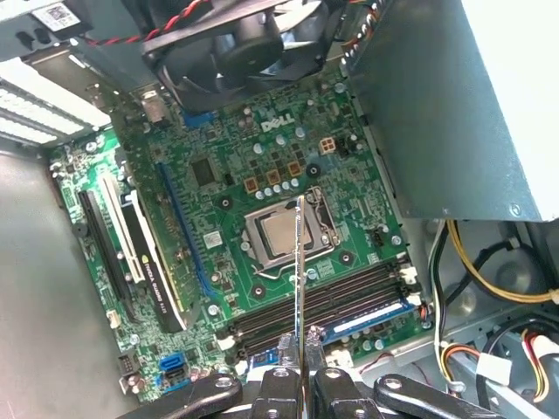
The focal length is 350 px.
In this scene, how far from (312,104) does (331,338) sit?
0.179m

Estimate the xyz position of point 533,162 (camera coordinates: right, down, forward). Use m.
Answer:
(0.104, -0.021, 0.140)

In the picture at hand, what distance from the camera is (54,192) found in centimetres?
27.1

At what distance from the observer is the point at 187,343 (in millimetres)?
275

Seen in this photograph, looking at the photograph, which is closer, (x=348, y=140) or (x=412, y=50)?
(x=412, y=50)

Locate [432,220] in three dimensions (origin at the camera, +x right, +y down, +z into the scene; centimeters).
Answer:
(13.1, 0.5, 29.2)

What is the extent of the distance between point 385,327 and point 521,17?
0.732 ft

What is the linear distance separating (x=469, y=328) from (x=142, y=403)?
27.4cm

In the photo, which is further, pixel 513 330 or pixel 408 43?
pixel 513 330

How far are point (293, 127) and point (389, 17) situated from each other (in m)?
0.107

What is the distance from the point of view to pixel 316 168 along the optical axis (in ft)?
0.917

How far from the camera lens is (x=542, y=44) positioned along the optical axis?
14.0cm

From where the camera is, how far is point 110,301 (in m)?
0.273

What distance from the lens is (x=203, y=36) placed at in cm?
14.0

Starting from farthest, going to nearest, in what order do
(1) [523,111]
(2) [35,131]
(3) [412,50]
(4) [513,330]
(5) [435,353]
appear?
(5) [435,353] > (4) [513,330] > (2) [35,131] > (3) [412,50] > (1) [523,111]

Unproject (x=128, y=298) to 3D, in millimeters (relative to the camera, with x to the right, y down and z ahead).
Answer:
(-115, 65, 266)

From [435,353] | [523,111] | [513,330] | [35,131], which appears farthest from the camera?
[435,353]

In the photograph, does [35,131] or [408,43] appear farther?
[35,131]

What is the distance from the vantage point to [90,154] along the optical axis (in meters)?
0.274

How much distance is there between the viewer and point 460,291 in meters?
0.289

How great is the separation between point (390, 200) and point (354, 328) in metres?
0.110

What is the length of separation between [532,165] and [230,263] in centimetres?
20.6

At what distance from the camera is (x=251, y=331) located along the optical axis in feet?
0.887
